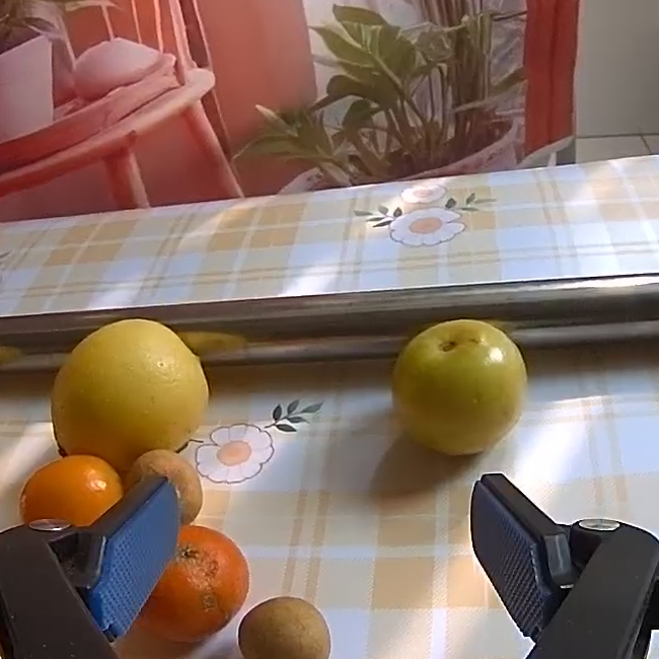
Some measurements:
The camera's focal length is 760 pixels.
Q: Tapping the lemon on its left side as the camera sees it: will that move the lemon away from the green apple-like fruit at (459, 385)?
A: no
Q: If each half of the frame held a separate inventory, which half's inventory, left or right, would be missing the green apple-like fruit at (459, 385)?
A: left
Q: Trimming the picture strip by strip from its top, does the mandarin at (197, 581) survive longer than the lemon?
A: yes
